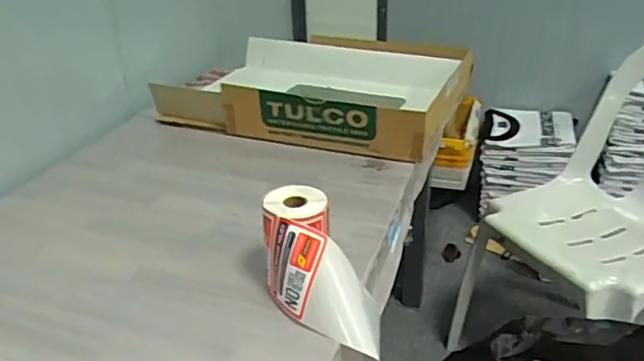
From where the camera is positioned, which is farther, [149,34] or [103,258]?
[149,34]

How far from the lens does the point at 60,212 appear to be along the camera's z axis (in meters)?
0.842

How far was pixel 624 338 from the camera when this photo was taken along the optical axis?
2.960ft

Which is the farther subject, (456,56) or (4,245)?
(456,56)

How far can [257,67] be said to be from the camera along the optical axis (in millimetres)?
1362

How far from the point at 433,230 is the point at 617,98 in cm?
63.3

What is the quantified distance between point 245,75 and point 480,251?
0.823 m

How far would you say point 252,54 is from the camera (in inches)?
52.76

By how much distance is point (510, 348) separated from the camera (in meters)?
0.841

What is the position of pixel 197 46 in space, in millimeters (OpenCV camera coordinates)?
(-318, -342, 1426)

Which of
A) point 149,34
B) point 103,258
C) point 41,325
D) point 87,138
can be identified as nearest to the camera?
point 41,325

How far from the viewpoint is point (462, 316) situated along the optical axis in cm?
143.6

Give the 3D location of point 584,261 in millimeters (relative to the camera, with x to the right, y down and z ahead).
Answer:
(509, 156, 1111)

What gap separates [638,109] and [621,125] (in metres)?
0.059

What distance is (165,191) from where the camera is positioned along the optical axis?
35.33 inches

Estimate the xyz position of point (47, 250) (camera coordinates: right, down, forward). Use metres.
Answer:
(-0.371, 0.095, 0.751)

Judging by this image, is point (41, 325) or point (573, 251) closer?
point (41, 325)

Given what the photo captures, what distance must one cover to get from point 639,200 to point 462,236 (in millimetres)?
617

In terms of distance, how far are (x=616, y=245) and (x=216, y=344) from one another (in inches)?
35.70

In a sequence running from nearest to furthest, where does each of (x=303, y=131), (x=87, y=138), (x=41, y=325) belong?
(x=41, y=325) → (x=303, y=131) → (x=87, y=138)

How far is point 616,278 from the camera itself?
3.355ft

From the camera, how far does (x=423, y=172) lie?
40.72 inches

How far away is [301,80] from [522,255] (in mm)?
645
